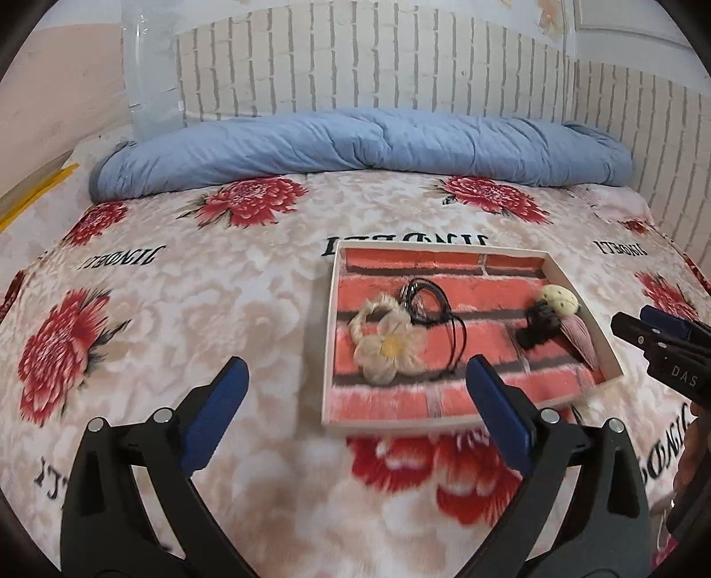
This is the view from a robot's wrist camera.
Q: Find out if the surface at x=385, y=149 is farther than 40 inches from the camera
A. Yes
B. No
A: B. No
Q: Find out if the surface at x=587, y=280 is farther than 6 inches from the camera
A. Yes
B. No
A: A. Yes
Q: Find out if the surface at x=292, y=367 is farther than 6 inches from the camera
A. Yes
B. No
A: A. Yes
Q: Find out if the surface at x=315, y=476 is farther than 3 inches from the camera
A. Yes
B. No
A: A. Yes
